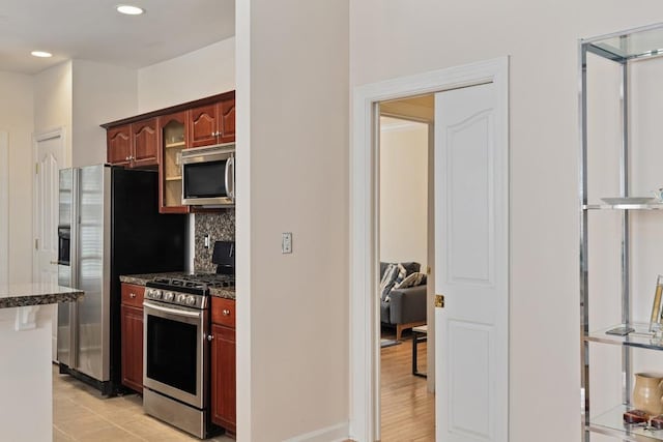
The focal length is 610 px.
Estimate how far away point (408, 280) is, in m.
7.391
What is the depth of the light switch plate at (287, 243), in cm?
347.1
